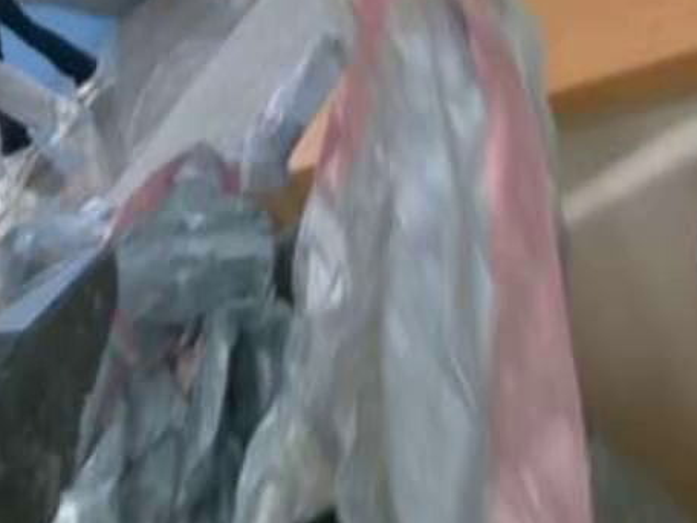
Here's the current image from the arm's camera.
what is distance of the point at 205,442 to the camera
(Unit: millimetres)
Estimated at 978 mm.

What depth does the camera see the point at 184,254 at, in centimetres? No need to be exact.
It's about 104 cm away.

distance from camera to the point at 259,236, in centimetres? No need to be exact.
It's roughly 108 cm from the lens.

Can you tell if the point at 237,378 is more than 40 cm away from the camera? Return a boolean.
True

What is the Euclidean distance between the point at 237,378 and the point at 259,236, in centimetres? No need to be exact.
Approximately 16 cm.

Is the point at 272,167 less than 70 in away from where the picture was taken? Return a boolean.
True

